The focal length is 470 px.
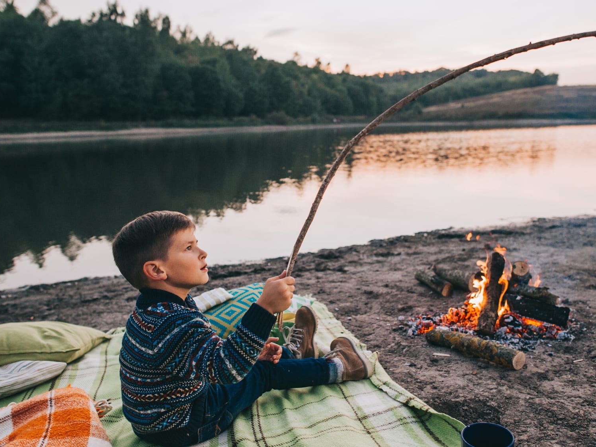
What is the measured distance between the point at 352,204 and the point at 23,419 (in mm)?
11058

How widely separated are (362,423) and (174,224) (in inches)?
69.1

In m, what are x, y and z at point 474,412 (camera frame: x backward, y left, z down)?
(-3.18, -1.20, 1.29)

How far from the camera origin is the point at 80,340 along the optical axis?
425cm

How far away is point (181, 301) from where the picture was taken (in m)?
2.48

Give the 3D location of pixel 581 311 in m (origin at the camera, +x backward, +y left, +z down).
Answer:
(-4.63, -2.85, 0.89)

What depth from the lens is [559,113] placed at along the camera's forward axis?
240 feet

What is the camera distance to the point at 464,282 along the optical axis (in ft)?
16.9

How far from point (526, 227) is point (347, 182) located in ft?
28.9

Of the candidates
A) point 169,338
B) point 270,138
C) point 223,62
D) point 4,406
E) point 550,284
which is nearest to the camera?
point 169,338

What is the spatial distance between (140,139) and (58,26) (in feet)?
88.4

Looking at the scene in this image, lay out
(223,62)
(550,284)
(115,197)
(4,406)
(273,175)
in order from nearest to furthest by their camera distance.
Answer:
(4,406) → (550,284) → (115,197) → (273,175) → (223,62)

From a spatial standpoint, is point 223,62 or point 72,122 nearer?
point 72,122

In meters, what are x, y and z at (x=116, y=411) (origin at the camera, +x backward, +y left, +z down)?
(-3.32, 1.25, 1.30)

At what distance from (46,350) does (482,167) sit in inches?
780

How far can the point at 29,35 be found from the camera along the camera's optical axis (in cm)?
5452

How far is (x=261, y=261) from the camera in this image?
8.15m

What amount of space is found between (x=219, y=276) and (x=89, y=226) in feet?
18.9

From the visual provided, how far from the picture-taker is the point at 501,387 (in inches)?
135

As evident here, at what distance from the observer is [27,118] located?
51590mm

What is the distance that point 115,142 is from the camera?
130 ft
